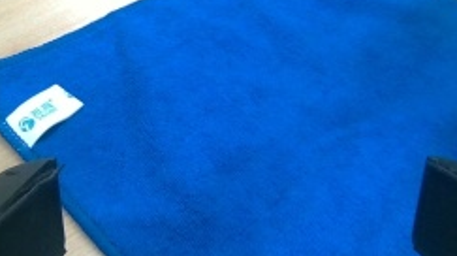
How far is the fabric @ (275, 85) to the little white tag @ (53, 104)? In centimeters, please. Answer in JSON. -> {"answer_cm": 12}
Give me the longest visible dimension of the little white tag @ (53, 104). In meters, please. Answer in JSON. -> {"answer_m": 0.03}
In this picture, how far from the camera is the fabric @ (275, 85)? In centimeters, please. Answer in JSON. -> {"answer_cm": 23}
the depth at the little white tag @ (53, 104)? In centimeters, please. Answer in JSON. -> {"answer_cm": 21}
